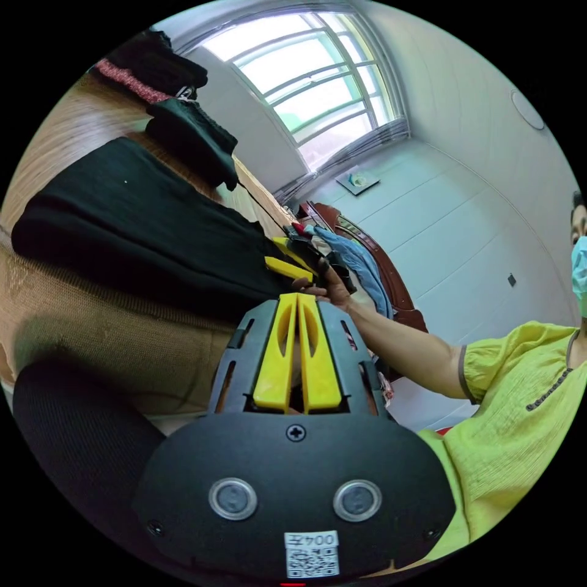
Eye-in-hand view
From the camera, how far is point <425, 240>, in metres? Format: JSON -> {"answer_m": 2.01}
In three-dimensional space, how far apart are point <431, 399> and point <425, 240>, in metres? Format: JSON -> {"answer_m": 2.16}
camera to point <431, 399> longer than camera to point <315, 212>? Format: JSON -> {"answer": false}
